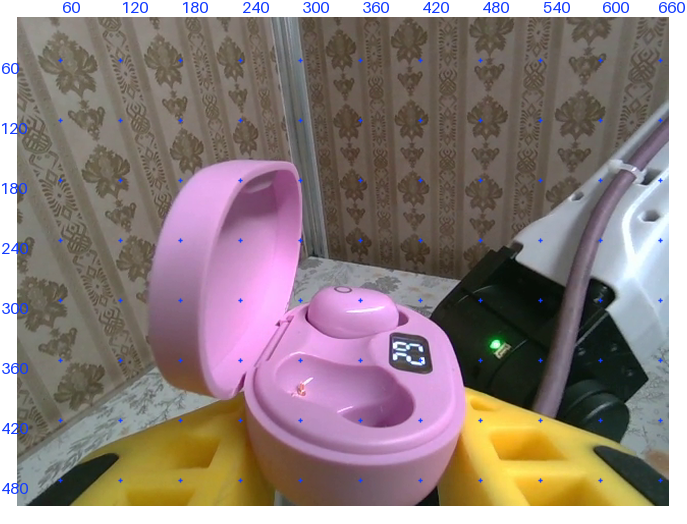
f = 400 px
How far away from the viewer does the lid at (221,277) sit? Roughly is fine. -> 8 cm
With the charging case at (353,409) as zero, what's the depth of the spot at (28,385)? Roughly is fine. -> 44 cm
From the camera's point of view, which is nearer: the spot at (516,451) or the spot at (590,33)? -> the spot at (516,451)
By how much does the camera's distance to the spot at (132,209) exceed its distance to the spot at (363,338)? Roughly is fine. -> 51 cm
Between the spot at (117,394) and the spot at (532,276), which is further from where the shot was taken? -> the spot at (117,394)
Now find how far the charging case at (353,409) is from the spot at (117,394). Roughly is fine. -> 62 cm
